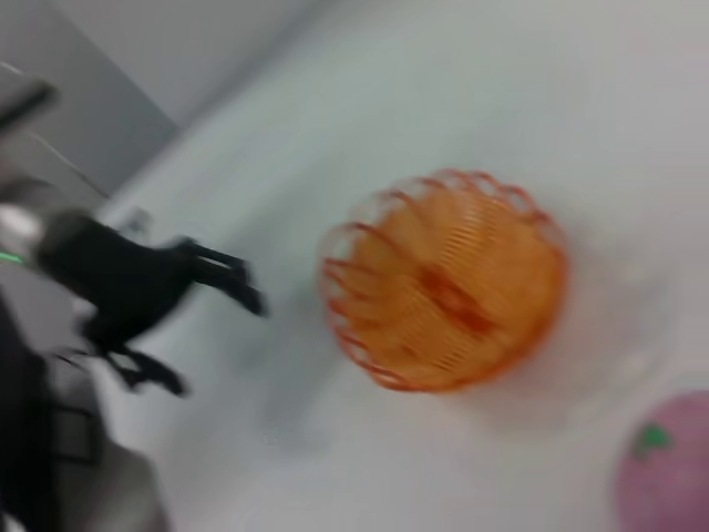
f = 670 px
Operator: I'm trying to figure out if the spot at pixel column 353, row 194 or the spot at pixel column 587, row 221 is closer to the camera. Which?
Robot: The spot at pixel column 587, row 221 sits closer.
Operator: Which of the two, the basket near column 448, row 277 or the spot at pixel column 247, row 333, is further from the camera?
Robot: That's the spot at pixel column 247, row 333.
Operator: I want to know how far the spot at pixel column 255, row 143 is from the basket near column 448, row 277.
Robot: Straight line: 37.4 cm.
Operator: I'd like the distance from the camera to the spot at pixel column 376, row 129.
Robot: The depth is 58.7 cm.
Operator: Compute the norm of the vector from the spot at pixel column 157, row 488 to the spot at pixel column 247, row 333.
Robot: Approximately 12.2 cm.
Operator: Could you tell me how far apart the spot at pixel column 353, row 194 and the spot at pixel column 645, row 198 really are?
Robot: roughly 23.6 cm
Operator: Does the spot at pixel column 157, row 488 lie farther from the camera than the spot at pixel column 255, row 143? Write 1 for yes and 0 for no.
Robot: 0
